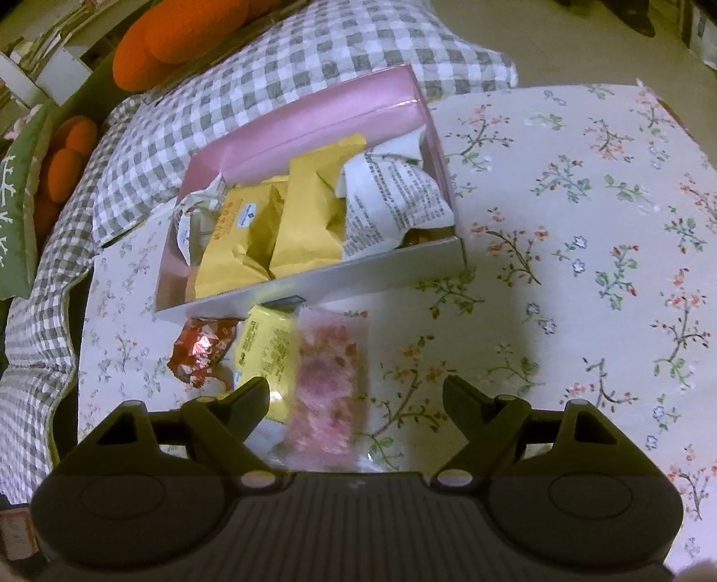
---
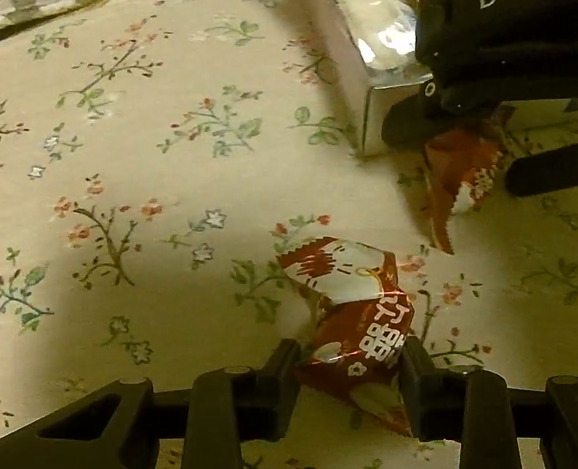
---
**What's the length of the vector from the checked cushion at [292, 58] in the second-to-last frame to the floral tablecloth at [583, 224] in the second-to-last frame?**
31 cm.

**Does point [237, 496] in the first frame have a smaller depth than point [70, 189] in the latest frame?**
Yep.

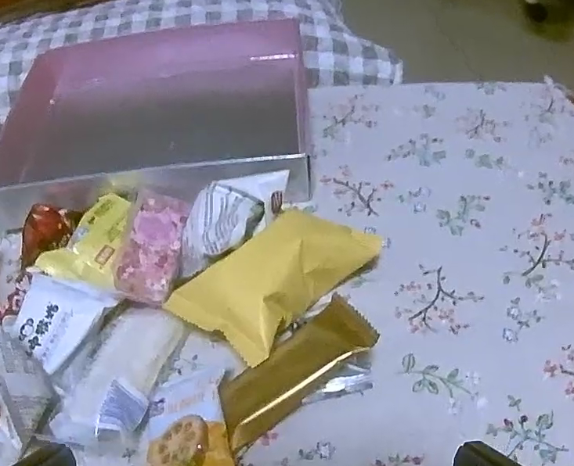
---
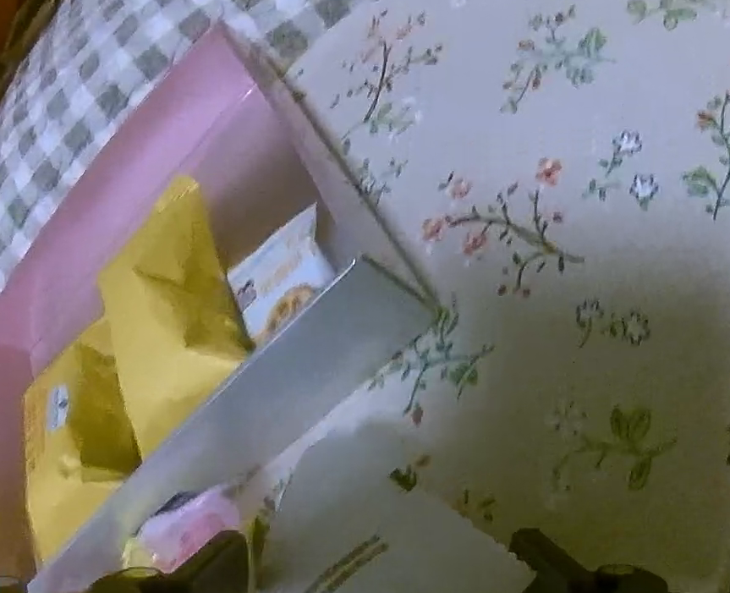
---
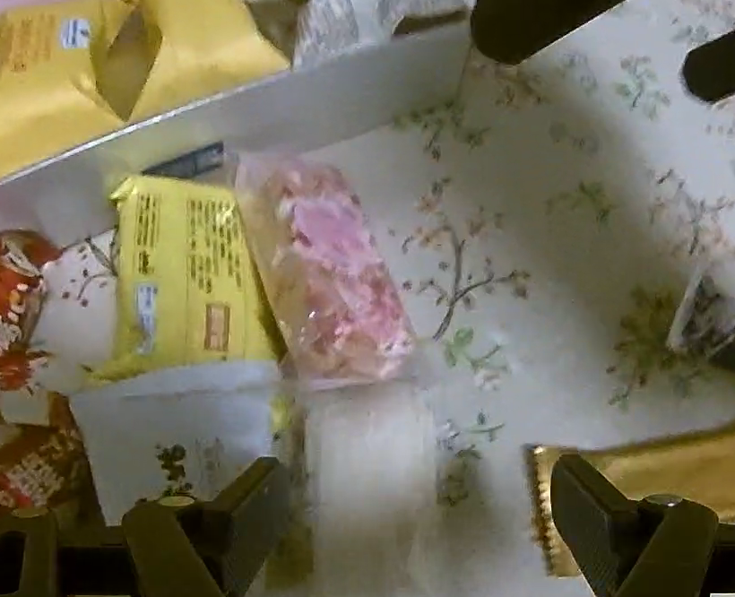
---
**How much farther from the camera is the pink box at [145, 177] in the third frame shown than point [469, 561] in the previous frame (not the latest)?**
28 cm.

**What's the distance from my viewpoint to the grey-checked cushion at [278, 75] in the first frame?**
27 cm.

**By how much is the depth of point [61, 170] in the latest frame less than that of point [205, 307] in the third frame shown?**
11 cm.

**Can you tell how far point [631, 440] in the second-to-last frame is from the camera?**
15 cm.

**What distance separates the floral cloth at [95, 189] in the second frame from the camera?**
21 cm.

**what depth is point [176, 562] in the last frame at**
8 cm.

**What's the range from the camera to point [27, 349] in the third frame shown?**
30 cm.

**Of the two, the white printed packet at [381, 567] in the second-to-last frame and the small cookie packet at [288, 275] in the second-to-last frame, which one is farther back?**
The small cookie packet.

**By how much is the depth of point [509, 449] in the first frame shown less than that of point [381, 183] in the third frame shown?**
36 cm.

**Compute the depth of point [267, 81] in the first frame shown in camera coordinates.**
28 cm.

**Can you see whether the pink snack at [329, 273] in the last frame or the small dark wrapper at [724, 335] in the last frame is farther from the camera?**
The small dark wrapper.

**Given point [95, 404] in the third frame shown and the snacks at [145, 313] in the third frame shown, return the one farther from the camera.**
The snacks at [145, 313] in the third frame shown.

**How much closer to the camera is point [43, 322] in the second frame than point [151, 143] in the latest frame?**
3 cm.

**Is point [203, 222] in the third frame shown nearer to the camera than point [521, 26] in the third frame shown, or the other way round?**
Point [203, 222] in the third frame shown.

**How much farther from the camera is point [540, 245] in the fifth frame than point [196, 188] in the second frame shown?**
4 cm.

